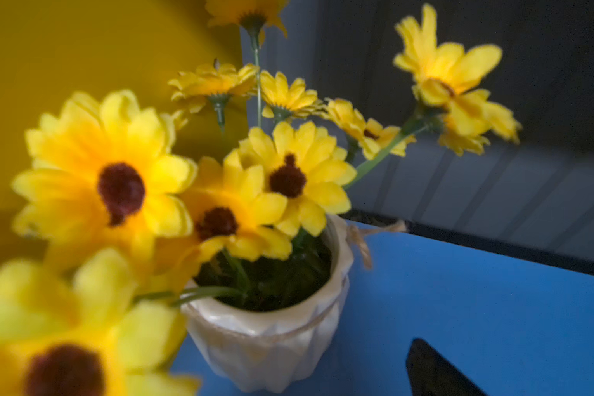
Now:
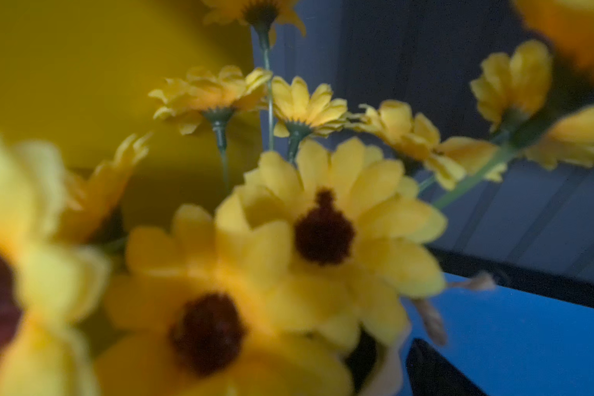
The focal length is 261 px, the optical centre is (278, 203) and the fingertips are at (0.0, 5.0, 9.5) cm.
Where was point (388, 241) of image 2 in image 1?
[323, 184]
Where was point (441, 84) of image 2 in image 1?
[399, 80]
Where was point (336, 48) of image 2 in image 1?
[313, 45]
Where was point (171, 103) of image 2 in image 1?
[184, 89]
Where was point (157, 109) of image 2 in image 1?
[173, 93]
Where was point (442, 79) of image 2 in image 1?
[400, 76]
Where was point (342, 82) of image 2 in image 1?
[317, 74]
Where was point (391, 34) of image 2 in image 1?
[359, 34]
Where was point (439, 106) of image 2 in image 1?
[396, 100]
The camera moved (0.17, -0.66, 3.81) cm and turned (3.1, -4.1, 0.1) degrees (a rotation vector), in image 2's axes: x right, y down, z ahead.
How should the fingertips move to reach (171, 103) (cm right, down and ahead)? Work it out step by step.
Same point in image 1: (184, 89)
Lens distortion: small
Without the rotation = (184, 89) rotated by (-3.1, 4.1, -0.1) degrees = (206, 108)
Parallax in x = 206 - 171 = 35 px
Pixels from centre = 206 - 278 = -72 px
Depth = (focal length · move right - pixels from centre · move ahead) / parallax = (261 · 0.17 - (-72) · 3.81) / 35 = (44.37 - (-274.32)) / 35 = 318.69 / 35 = 9.1 cm
Right of the camera ≈ -3.7 cm
Down from the camera ≈ -3.3 cm
From the fingertips = (right, down, depth) - fingertips = (-3.7, -3.3, 9.1) - (0.0, 5.0, 9.5) = (-3.7, -8.3, -0.4) cm
Between the fingers? no
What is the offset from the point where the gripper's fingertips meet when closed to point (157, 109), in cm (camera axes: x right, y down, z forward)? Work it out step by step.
Same point in image 1: (173, 93)
Lens distortion: small
Without the rotation = (173, 93) rotated by (-3.1, 4.1, -0.1) degrees = (196, 112)
Parallax in x = 196 - 157 = 39 px
Pixels from centre = 196 - 278 = -82 px
Depth = (focal length · move right - pixels from centre · move ahead) / parallax = (261 · 0.17 - (-82) · 3.81) / 39 = (44.37 - (-312.42)) / 39 = 356.79 / 39 = 9.1 cm
Right of the camera ≈ -4.2 cm
Down from the camera ≈ -3.1 cm
From the fingertips = (right, down, depth) - fingertips = (-4.2, -3.1, 9.1) - (0.0, 5.0, 9.5) = (-4.2, -8.1, -0.4) cm
Between the fingers? no
